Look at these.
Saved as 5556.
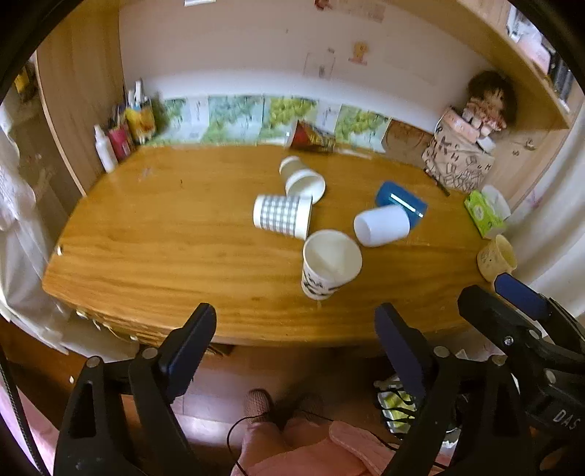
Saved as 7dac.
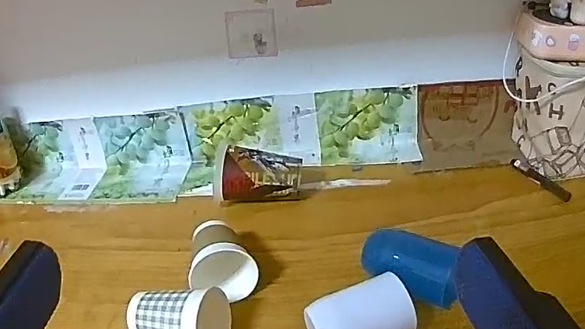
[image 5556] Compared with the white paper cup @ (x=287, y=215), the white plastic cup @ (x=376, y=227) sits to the right in the photo.
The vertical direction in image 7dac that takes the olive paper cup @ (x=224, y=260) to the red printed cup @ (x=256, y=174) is up.
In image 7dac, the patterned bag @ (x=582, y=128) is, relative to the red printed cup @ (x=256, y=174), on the right.
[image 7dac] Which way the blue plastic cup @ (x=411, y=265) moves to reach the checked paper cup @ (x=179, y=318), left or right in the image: left.
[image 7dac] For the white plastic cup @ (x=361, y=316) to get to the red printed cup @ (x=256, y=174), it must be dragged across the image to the left.
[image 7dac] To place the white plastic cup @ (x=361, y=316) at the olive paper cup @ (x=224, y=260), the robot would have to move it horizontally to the left in the image.
